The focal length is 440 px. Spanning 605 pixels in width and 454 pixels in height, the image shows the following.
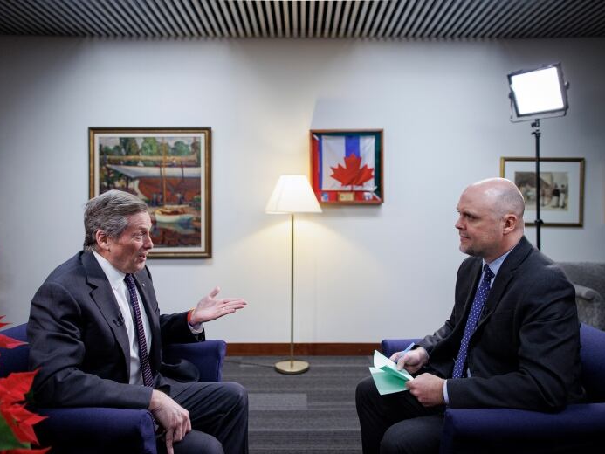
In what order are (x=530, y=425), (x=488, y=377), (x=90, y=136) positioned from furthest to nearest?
(x=90, y=136)
(x=488, y=377)
(x=530, y=425)

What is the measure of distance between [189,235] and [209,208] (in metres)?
0.30

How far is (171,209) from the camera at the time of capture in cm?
387

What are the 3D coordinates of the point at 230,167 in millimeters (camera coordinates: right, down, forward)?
(-638, -526, 3875)

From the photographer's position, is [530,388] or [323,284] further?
[323,284]

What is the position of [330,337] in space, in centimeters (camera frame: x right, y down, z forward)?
(25, 98, 396)

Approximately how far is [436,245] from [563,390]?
106 inches

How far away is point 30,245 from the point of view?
3833 millimetres

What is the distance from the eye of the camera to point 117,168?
3.83 m

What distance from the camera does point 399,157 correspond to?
393cm

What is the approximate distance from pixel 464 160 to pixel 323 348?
2.08 metres

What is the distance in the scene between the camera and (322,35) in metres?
3.83

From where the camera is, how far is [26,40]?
379 centimetres

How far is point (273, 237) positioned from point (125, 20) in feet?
7.03

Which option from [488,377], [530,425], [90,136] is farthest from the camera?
[90,136]

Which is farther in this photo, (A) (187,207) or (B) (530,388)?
(A) (187,207)

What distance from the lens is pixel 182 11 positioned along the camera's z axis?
11.0ft

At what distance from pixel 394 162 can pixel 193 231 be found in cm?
187

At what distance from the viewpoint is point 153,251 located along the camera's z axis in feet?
12.6

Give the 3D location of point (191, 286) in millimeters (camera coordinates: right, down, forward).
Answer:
(-987, 532, 3914)

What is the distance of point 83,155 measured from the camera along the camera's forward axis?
3830 mm

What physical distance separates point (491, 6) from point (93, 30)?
3.20m

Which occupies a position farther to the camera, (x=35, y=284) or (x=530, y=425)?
(x=35, y=284)
